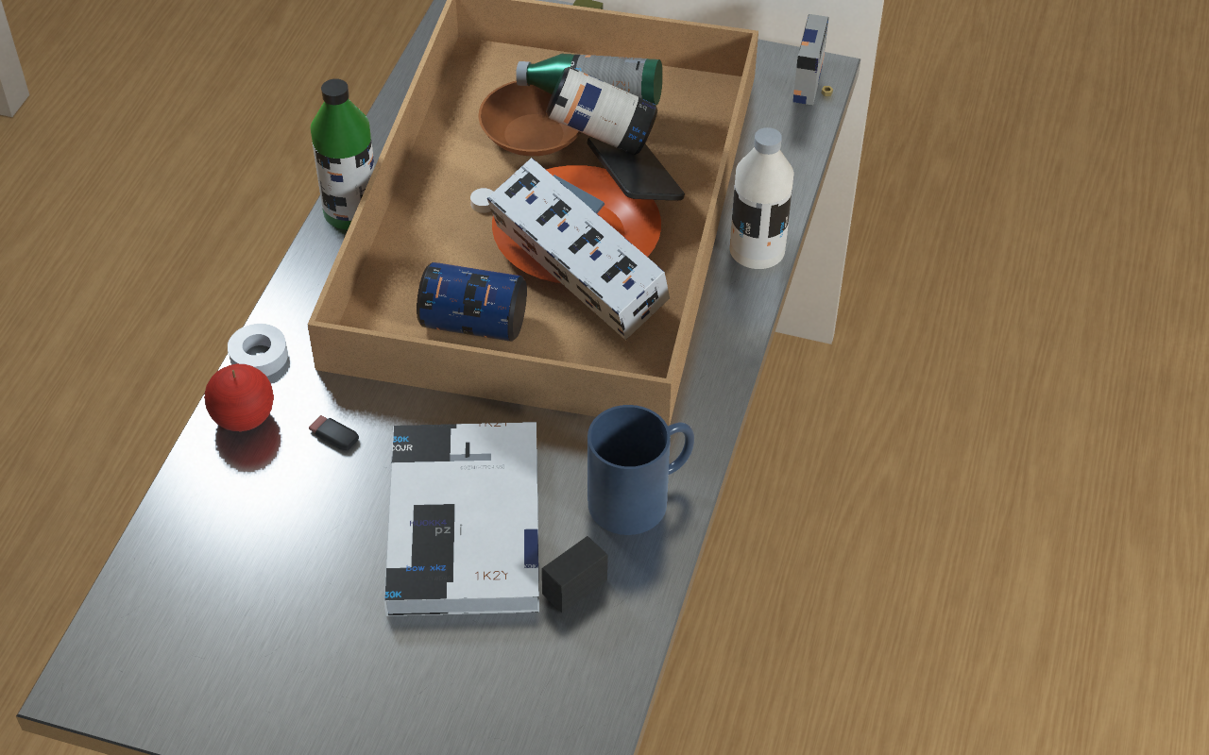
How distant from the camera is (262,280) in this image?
299.5cm

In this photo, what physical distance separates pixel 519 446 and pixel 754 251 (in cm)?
39.1

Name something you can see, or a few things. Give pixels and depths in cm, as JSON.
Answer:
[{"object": "box", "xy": [579, 248], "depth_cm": 203.4}, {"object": "can", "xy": [471, 301], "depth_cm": 201.8}]

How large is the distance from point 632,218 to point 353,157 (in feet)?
1.103

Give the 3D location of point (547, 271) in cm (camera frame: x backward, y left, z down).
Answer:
(-212.1, 6.6, -12.3)

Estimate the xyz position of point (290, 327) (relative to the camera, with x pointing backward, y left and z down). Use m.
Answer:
(-2.084, 0.356, -0.057)

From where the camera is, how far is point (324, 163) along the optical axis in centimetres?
211.3

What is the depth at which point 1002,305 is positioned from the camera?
2968 mm

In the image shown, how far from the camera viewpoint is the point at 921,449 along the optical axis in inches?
109.15

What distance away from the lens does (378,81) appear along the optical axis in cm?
332.2

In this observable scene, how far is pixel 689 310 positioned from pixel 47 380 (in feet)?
4.194

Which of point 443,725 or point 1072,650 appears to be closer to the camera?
point 443,725

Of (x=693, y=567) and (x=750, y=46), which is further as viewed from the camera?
(x=750, y=46)

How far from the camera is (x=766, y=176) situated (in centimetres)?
204.8

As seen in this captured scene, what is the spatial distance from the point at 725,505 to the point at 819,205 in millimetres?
462

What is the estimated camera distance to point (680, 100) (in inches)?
92.02

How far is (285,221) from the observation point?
121.48 inches

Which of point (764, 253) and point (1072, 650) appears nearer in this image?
point (764, 253)
